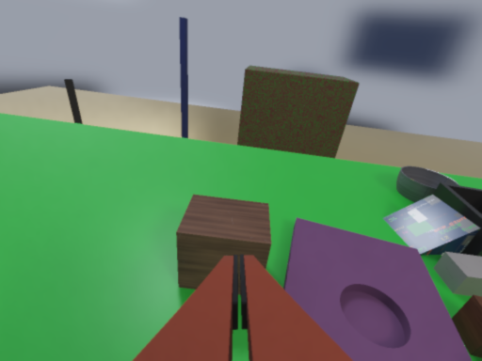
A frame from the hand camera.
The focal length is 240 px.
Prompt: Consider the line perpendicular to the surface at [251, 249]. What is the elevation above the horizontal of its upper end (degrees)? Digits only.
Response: 0

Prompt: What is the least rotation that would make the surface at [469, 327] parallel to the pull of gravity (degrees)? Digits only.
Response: 0

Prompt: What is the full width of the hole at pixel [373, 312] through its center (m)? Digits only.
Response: 0.05

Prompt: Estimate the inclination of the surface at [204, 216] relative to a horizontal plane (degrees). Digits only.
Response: 0

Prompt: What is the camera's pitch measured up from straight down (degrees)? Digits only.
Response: 61

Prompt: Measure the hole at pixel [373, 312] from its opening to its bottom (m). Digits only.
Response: 0.01

